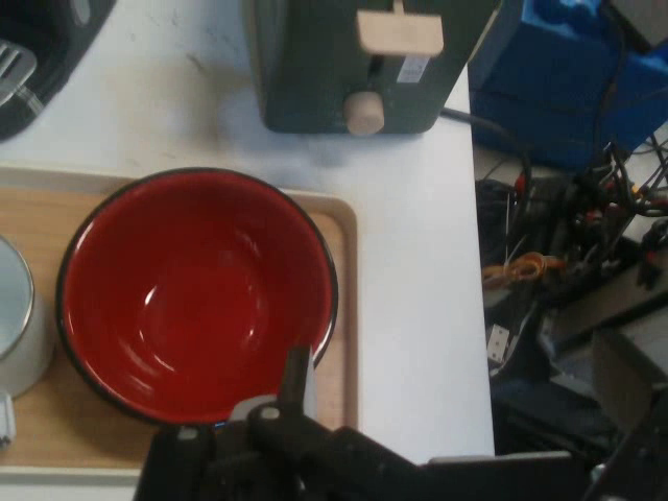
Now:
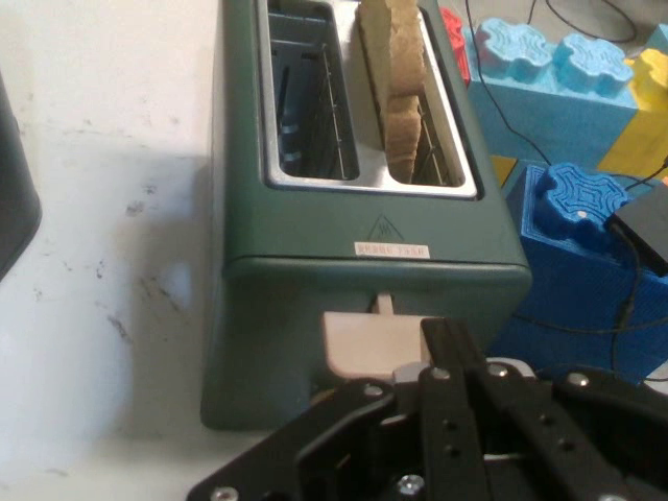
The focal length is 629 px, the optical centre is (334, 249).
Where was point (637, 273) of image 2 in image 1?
[621, 54]
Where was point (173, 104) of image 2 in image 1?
out of view
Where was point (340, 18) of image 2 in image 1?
out of view
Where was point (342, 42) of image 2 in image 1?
out of view
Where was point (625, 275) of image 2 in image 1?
[611, 56]
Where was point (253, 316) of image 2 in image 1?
[308, 21]
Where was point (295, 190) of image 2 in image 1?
out of view
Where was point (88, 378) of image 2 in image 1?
[180, 97]
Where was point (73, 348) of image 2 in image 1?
[165, 76]
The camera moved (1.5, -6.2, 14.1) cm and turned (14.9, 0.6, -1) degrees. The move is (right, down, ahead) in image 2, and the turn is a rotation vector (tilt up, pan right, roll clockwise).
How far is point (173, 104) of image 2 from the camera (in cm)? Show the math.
Match in image 1: out of view, so can't triangulate
Depth ~ 49.7 cm
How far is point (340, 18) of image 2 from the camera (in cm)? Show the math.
Match in image 1: out of view, so can't triangulate
Depth ~ 34.7 cm
